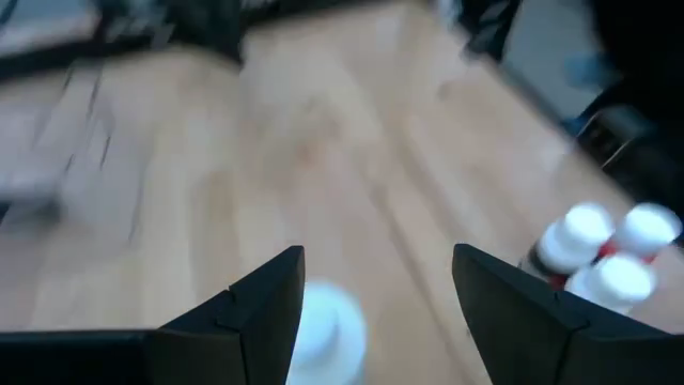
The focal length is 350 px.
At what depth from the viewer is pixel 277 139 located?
0.412 meters

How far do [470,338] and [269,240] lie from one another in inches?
7.71

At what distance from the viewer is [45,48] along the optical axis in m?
0.530

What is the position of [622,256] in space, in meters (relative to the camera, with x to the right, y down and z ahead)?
(0.164, 0.035, 0.202)

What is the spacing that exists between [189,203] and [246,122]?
5.04 inches

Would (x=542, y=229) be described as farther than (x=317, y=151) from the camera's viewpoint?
No

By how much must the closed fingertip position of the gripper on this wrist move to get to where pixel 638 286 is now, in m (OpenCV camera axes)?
(0.153, 0.031, 0.081)

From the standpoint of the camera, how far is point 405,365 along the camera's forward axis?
264 mm

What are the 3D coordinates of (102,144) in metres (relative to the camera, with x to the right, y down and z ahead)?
(-0.300, -0.063, 0.423)

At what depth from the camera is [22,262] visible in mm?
334

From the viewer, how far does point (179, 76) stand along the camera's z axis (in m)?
0.495

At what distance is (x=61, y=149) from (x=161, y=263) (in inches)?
9.27

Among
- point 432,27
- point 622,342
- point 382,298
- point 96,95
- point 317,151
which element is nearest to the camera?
point 622,342

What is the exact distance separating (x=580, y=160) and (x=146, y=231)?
0.460 meters

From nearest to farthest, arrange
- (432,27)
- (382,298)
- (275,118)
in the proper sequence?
(382,298) < (275,118) < (432,27)

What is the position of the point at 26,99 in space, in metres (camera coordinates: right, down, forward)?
(-0.448, -0.135, 0.482)

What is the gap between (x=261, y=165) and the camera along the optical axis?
390mm

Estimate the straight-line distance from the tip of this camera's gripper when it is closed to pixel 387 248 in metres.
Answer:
0.217

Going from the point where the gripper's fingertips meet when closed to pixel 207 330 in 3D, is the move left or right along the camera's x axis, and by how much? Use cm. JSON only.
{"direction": "left", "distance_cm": 3.3}

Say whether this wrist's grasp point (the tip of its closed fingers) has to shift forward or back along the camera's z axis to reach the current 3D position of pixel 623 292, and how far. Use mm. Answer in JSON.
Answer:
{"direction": "forward", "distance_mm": 81}

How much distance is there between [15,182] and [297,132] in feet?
1.081

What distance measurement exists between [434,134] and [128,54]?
18.99 inches

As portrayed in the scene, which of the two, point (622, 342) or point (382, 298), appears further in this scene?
point (382, 298)

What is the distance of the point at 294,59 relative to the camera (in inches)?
19.93

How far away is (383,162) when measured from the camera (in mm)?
384

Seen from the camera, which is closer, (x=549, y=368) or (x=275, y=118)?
(x=549, y=368)

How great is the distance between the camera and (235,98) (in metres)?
0.460
